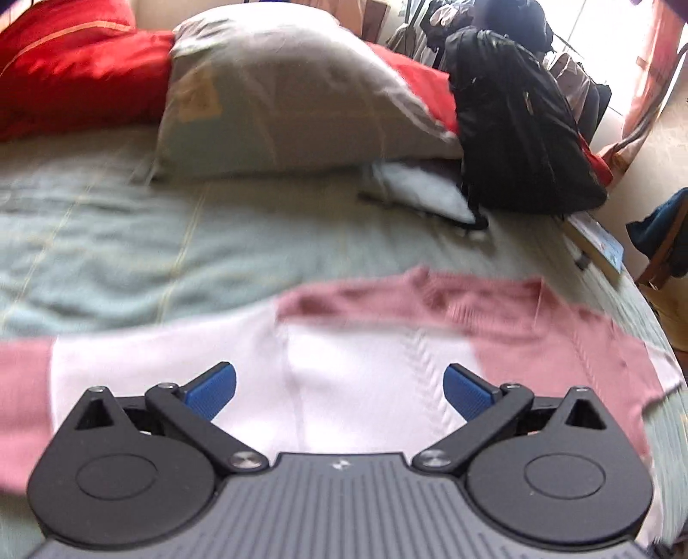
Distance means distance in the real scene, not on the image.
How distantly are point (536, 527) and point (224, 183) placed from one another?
407mm

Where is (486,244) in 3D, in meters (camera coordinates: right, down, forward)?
(0.209, -0.065, 0.425)

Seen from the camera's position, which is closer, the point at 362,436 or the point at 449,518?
the point at 449,518

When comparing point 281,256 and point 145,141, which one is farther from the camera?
point 145,141

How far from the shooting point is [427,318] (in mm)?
289

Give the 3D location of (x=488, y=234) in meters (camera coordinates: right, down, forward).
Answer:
(0.227, -0.085, 0.451)

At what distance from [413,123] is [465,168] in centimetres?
14.6

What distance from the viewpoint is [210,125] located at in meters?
0.34

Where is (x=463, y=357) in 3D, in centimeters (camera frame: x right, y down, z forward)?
(10.9, 6.0, 26.7)

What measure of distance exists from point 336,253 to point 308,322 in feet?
0.34

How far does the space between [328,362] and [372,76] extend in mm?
416

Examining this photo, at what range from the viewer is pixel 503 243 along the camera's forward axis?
17.66 inches

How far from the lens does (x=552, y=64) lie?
1226 mm

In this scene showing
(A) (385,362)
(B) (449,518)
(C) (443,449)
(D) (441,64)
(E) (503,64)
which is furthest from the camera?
(D) (441,64)

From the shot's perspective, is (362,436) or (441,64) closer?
(362,436)

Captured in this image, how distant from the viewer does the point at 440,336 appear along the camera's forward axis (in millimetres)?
277

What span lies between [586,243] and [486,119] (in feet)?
1.29

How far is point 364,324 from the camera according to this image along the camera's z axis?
0.27 metres

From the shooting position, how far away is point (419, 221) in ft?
1.35

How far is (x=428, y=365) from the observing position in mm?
253

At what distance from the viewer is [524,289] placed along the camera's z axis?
37.5 centimetres

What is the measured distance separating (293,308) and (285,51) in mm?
385

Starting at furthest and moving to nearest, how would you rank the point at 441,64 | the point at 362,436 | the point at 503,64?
the point at 441,64, the point at 503,64, the point at 362,436
